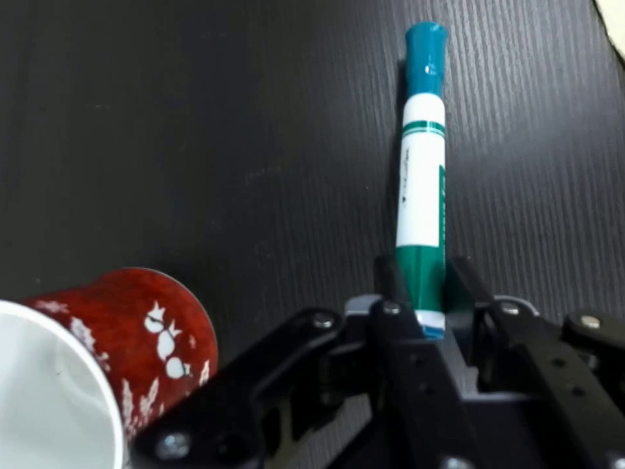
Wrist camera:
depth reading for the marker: 185mm.
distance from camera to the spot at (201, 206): 246mm.
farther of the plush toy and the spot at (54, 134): Can't see any plush toy.
